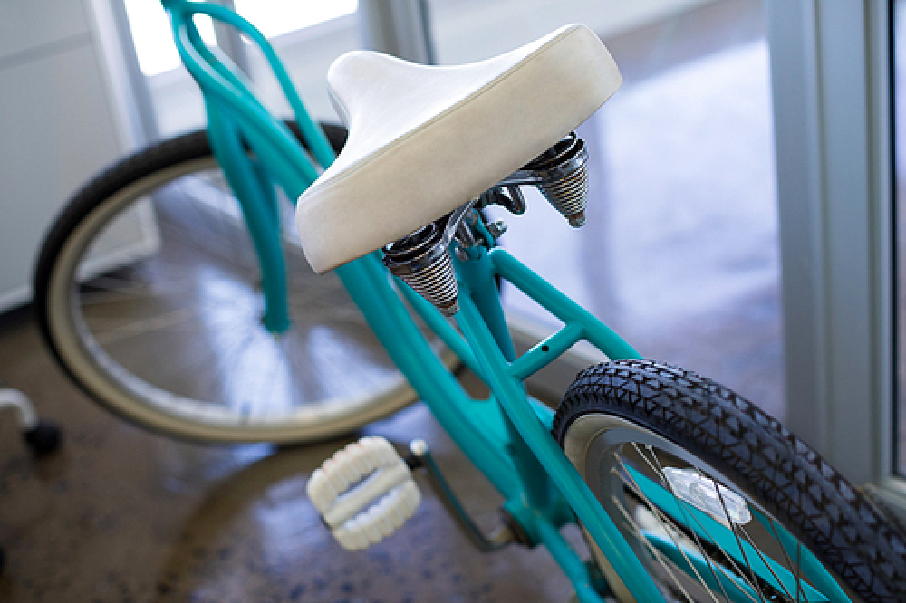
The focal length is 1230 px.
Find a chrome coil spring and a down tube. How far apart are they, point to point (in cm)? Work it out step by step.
Chrome coil spring: at (426, 267), depth: about 85.5 cm
Down tube: at (426, 370), depth: about 113.2 cm
Gap across the image: about 8.7 cm
Depth gap = 113.2 - 85.5 = 27.7 cm
Straight-line distance = sqrt(gap across the image^2 + depth gap^2) = sqrt(8.7^2 + 27.7^2) = 29.0 cm
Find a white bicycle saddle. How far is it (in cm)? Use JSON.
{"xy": [441, 134], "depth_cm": 80.1}
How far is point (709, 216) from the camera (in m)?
1.645
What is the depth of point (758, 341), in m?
1.489
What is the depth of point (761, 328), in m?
1.507
